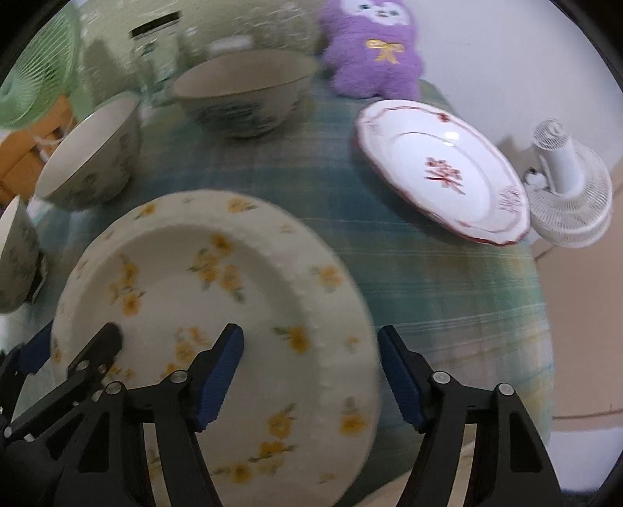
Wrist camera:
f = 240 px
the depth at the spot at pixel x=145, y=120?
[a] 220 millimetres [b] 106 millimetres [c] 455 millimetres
a

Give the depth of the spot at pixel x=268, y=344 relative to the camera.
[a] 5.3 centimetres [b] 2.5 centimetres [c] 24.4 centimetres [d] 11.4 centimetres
d

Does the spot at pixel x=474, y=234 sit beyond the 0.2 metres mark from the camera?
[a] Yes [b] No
b

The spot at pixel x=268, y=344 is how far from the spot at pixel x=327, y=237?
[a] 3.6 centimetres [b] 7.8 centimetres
b

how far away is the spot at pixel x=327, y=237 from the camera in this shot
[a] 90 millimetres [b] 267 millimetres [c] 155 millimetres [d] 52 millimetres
c

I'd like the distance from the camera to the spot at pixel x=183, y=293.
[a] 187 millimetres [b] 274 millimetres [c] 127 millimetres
c

